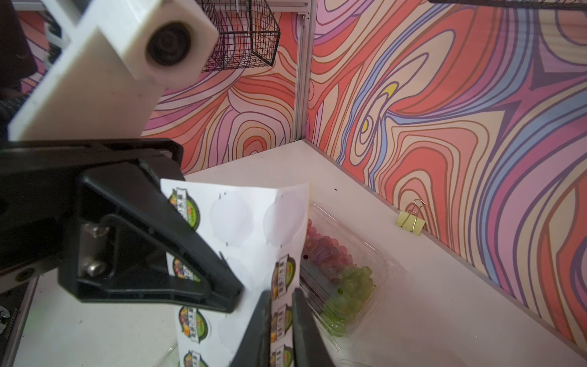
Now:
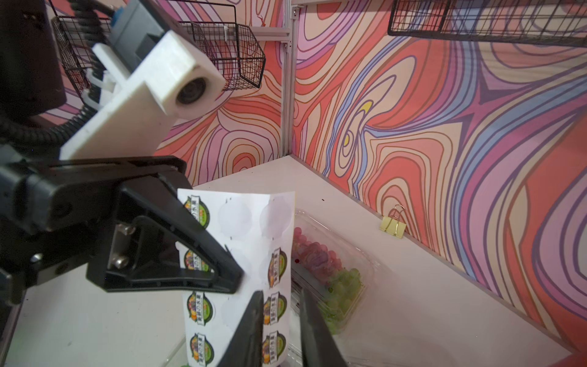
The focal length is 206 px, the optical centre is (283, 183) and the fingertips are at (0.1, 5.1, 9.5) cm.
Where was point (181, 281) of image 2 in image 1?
[167, 294]
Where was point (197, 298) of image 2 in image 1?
[189, 311]
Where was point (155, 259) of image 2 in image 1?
[141, 263]
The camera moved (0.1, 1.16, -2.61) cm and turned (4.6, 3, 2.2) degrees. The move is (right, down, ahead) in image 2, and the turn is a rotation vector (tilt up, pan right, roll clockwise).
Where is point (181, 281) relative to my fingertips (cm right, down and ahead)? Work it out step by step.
Match in image 1: (167, 294)
Lens distortion: small
With the camera's turn undone = (167, 294) rotated by (-4.6, -3, -2.2) degrees = (151, 326)
Parallax in y = 326 − 281 = 45 px
Pixels from centre = 326 − 183 = 143 px
Depth = (focal length × move down − pixels from centre × move ahead) ÷ parallax = (206 × 1.16 − 143 × (-2.61)) ÷ 45 = (238.96 − (-373.23)) ÷ 45 = 612.19 ÷ 45 = 13.6 cm
Right of the camera ≈ -6.8 cm
Down from the camera ≈ 6.1 cm
From the fingertips = (right, down, depth) − fingertips = (-6.8, 6.1, 13.6) − (0.1, 5.1, 9.5) = (-6.9, 1.0, 4.1) cm
Would closing now pinch that exact spot? no
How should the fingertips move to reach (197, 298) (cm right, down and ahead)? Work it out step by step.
Match in image 1: (189, 311)
Lens distortion: small
With the camera's turn undone = (189, 311) rotated by (-4.6, -3, -2.2) degrees = (176, 343)
Parallax in y = 343 − 298 = 45 px
Pixels from centre = 343 − 183 = 160 px
Depth = (focal length × move down − pixels from centre × move ahead) ÷ parallax = (206 × 1.16 − 160 × (-2.61)) ÷ 45 = (238.96 − (-417.6)) ÷ 45 = 656.56 ÷ 45 = 14.6 cm
Right of the camera ≈ -6.1 cm
Down from the camera ≈ 7.6 cm
From the fingertips = (right, down, depth) − fingertips = (-6.1, 7.6, 14.6) − (0.1, 5.1, 9.5) = (-6.2, 2.5, 5.1) cm
Would closing now pinch that exact spot? no
